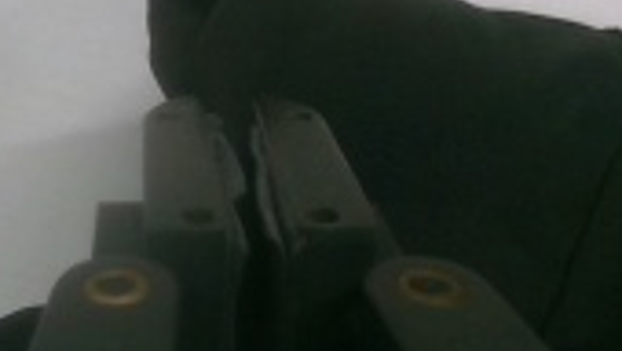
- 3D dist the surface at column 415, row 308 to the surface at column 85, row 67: 5 inches.
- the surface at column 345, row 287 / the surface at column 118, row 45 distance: 5 inches.
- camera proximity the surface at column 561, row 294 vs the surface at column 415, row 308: The surface at column 415, row 308.
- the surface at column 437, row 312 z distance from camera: 3 inches.
